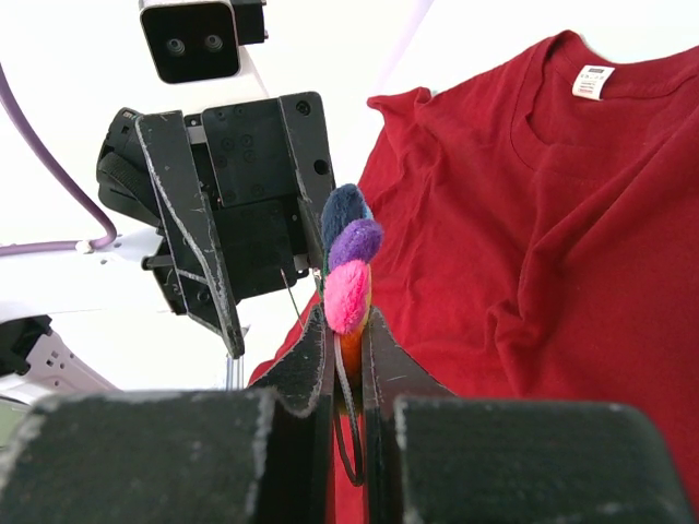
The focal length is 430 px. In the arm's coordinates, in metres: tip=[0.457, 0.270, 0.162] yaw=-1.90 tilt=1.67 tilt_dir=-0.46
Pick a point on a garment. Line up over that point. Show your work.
Garment: at (535, 268)
Going straight down, the gripper lands at: (582, 422)
Offset right in the image ≈ 0.019 m (measured parallel to the ground, though from here the point appears left of the landing spot)
Offset up in the image ≈ 0.080 m
Image right, in the arm's axes = (cos(yaw), sin(yaw)) = (cos(-1.90), sin(-1.90)) = (-0.323, -0.946)
Image up, in the arm's axes = (-sin(yaw), cos(yaw)) = (0.946, -0.323)
Move = offset right × image right + offset up × image up = 0.019 × (-0.323, -0.946) + 0.080 × (0.946, -0.323) = (0.070, -0.044) m
Target = tip + move = (0.457, 0.270) + (0.070, -0.044) = (0.527, 0.226) m
Distance to move = √(0.070² + (-0.044)²) = 0.083 m
Already lined up (within 0.02 m)? 0.083 ≥ 0.02, so no
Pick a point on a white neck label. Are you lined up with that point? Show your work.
White neck label: at (591, 81)
Going straight down, the gripper lands at: (582, 422)
Offset right in the image ≈ 0.106 m
Offset up in the image ≈ 0.185 m
Image right, in the arm's axes = (cos(yaw), sin(yaw)) = (cos(-1.90), sin(-1.90)) = (-0.323, -0.946)
Image up, in the arm's axes = (-sin(yaw), cos(yaw)) = (0.946, -0.323)
Move = offset right × image right + offset up × image up = 0.106 × (-0.323, -0.946) + 0.185 × (0.946, -0.323) = (0.141, -0.160) m
Target = tip + move = (0.457, 0.270) + (0.141, -0.160) = (0.598, 0.110) m
Distance to move = √(0.141² + (-0.160)²) = 0.213 m
Lined up (within 0.02 m)? 0.213 ≥ 0.02, so no
